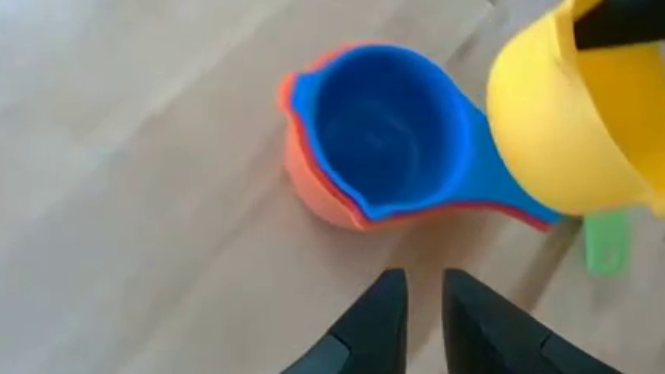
Is the spot at (98, 207) at less than 500 millimetres from the camera?
=> yes
What is the depth separation between the spot at (518, 157) and the spot at (339, 241), the farther of the two?
=> about 114 millimetres
Is the separation between the spot at (412, 362) and the camera under 500 millimetres?
=> yes
For this image, determine the depth of the spot at (662, 3).
=> about 146 millimetres
Camera-wise, the spot at (139, 255) or the spot at (619, 96), which is closer?
=> the spot at (619, 96)
Estimate the true distance between the spot at (619, 96) and the spot at (98, 207).
=> about 226 millimetres
How far off is the spot at (339, 241) from the spot at (139, 255)?
=> about 96 millimetres
